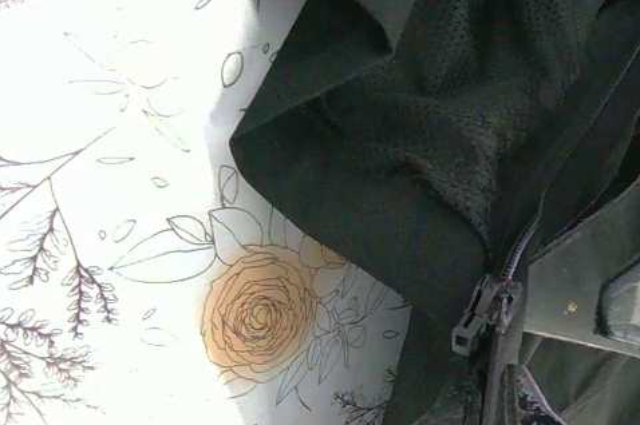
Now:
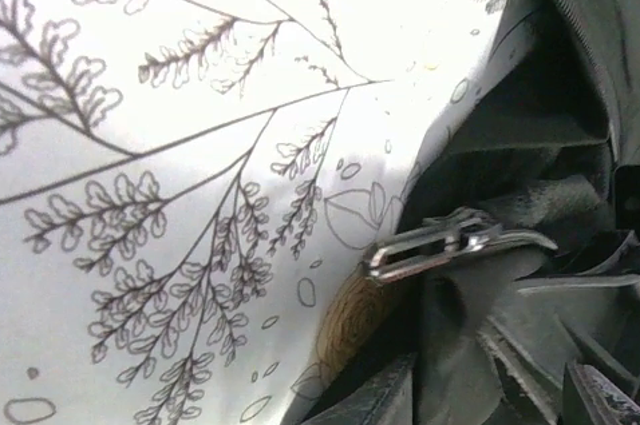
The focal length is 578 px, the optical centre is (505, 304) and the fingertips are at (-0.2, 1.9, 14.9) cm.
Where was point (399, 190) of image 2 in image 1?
[214, 202]
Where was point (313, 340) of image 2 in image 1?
[206, 359]
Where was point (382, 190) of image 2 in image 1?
[187, 217]
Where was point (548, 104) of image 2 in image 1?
[348, 17]
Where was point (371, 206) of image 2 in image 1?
[184, 236]
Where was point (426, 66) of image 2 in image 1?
[148, 86]
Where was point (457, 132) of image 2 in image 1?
[252, 106]
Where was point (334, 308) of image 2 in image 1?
[208, 327]
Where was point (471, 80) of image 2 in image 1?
[241, 49]
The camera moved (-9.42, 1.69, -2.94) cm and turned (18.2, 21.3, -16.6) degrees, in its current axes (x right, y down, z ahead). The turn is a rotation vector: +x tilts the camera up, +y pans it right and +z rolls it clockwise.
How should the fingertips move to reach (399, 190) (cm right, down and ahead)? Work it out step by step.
Match in image 1: (214, 202)
Lens distortion: small
Without the rotation = (214, 202) rotated by (-18.2, -21.3, 16.6) degrees = (-85, 246)
Disparity in x = -85 - 399 = -484 px
Pixels from centre = -85 - 505 = -590 px
Depth = (focal length * move right - pixels from centre * move ahead) / disparity = (578 * (-9.42) - (-590) * (-2.94)) / (-484) = (-5444.76 - 1734.6) / (-484) = -7179.36 / (-484) = 14.8 cm
Right of the camera = (x - centre x) * depth / focal length = (399 - 505) * 14.8 / 578 = -2.7 cm
Down from the camera = (y - centre y) * depth / focal length = (190 - 304) * 14.8 / 578 = -2.9 cm
Offset = (right, down, depth) - fingertips = (-2.7, -2.9, 14.8) - (-0.2, 1.9, 14.9) = (-2.5, -4.8, -0.1) cm
Would closing now pinch that exact spot? no
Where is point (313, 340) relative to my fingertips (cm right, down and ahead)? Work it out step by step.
Match in image 1: (206, 359)
Lens distortion: small
Without the rotation = (206, 359) rotated by (-18.2, -21.3, 16.6) degrees = (-230, 441)
Disparity in x = -230 - 313 = -543 px
Pixels from centre = -230 - 505 = -735 px
Depth = (focal length * move right - pixels from centre * move ahead) / disparity = (578 * (-9.42) - (-735) * (-2.94)) / (-543) = (-5444.76 - 2160.9) / (-543) = -7605.66 / (-543) = 14.0 cm
Right of the camera = (x - centre x) * depth / focal length = (313 - 505) * 14.0 / 578 = -4.7 cm
Down from the camera = (y - centre y) * depth / focal length = (340 - 304) * 14.0 / 578 = 0.9 cm
Offset = (right, down, depth) - fingertips = (-4.7, 0.9, 14.0) - (-0.2, 1.9, 14.9) = (-4.5, -1.0, -0.9) cm
Would closing now pinch that exact spot? maybe
